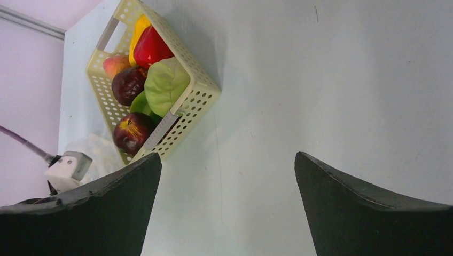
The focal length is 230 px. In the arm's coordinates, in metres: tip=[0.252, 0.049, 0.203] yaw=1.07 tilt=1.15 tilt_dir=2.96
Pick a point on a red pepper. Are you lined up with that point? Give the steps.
Red pepper: at (151, 50)
Where the gripper would land if lowered vertically: (310, 161)
Error right in the picture ≈ -0.250 m
Error up in the picture ≈ 0.203 m
Picture right, in the arm's axes = (cos(yaw), sin(yaw)) = (cos(1.07), sin(1.07)) = (0.480, 0.877)
Picture up, in the arm's axes = (-sin(yaw), cos(yaw)) = (-0.877, 0.480)
Move = error right × picture right + error up × picture up = -0.250 × (0.480, 0.877) + 0.203 × (-0.877, 0.480) = (-0.298, -0.122) m
New position = tip + move = (0.252, 0.049) + (-0.298, -0.122) = (-0.046, -0.073) m
Length of the move = √((-0.298)² + (-0.122)²) = 0.322 m
Lined up (within 0.02 m)? 0.322 ≥ 0.02, so no
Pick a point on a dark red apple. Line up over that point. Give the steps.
Dark red apple: at (134, 128)
Where the gripper would land if lowered vertically: (310, 161)
Error right in the picture ≈ -0.253 m
Error up in the picture ≈ 0.055 m
Picture right, in the arm's axes = (cos(yaw), sin(yaw)) = (cos(1.07), sin(1.07)) = (0.480, 0.877)
Picture up, in the arm's axes = (-sin(yaw), cos(yaw)) = (-0.877, 0.480)
Move = error right × picture right + error up × picture up = -0.253 × (0.480, 0.877) + 0.055 × (-0.877, 0.480) = (-0.170, -0.195) m
New position = tip + move = (0.252, 0.049) + (-0.170, -0.195) = (0.082, -0.146) m
Length of the move = √((-0.170)² + (-0.195)²) = 0.259 m
Lined up before the move (within 0.02 m)? 0.259 ≥ 0.02, so no
